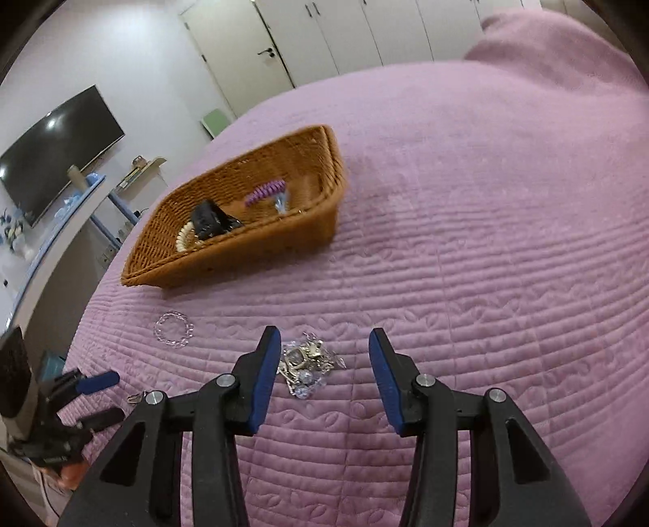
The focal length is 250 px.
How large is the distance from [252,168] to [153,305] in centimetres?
22.9

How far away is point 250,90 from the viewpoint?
2.091 m

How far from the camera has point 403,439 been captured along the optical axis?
113mm

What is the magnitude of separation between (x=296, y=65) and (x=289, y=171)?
74.87 inches

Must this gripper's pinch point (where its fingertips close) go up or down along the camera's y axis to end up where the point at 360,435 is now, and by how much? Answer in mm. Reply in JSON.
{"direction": "down", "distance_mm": 62}

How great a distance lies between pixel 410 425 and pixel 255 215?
0.869ft

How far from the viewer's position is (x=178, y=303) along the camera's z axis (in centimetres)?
25.6

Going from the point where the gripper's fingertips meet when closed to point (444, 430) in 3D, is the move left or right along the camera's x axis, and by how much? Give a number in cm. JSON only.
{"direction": "right", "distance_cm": 3.2}

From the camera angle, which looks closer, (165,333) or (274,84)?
(165,333)

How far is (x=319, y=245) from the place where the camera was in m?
0.234

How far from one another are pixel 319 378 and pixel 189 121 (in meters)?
2.547

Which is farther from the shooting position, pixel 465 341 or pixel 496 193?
pixel 496 193

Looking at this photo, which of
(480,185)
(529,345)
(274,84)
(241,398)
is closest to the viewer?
(241,398)

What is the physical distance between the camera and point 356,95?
58.0cm

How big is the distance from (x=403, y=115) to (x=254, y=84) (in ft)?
8.227

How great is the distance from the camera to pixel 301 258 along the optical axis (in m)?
0.232

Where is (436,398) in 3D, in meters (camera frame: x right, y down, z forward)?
(0.036, 0.041, 0.065)

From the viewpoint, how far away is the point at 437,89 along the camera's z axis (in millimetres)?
468

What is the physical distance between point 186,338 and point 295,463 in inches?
6.36

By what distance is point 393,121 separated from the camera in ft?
1.240

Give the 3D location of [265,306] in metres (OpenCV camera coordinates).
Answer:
(-0.050, 0.032, 0.210)

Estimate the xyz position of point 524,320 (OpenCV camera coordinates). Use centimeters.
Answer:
(13.7, 3.5, 12.6)

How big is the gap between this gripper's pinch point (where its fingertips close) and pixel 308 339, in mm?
52

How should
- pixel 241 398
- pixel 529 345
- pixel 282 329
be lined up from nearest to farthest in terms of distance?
pixel 241 398
pixel 529 345
pixel 282 329

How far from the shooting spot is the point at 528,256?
5.91 inches

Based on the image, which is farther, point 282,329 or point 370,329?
point 282,329

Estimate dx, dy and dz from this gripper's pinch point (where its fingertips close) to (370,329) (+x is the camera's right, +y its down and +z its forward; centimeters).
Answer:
(3.1, 0.5, 3.8)
